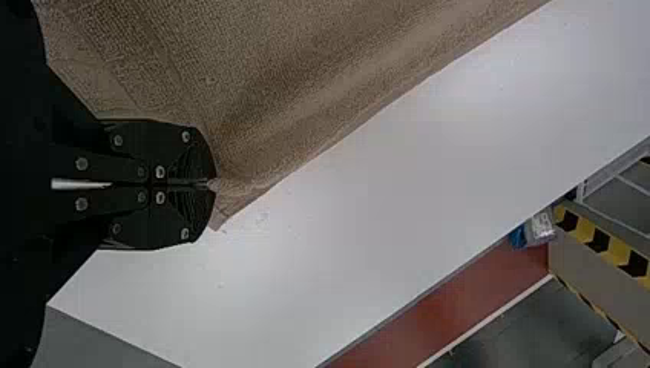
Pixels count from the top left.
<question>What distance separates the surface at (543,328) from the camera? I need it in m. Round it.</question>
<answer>3.35 metres</answer>
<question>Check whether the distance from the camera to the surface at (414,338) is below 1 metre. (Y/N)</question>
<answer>N</answer>
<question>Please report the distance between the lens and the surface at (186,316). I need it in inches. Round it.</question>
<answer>12 inches</answer>
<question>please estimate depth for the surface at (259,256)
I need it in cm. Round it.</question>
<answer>32 centimetres</answer>
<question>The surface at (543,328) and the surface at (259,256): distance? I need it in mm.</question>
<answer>4025 millimetres</answer>
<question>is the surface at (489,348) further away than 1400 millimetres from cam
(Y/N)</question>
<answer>Y</answer>
